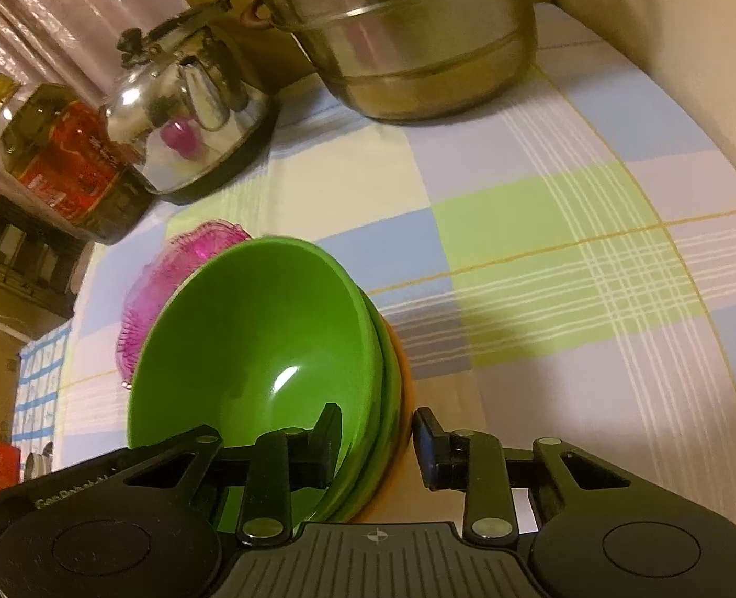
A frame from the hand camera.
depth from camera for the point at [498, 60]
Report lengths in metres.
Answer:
0.308 metres.
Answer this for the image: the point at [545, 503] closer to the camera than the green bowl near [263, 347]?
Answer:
Yes.
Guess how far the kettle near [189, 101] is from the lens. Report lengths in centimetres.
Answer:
36.5 centimetres.
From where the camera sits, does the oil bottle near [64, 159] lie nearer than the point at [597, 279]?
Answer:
No.
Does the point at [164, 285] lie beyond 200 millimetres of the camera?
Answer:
Yes.
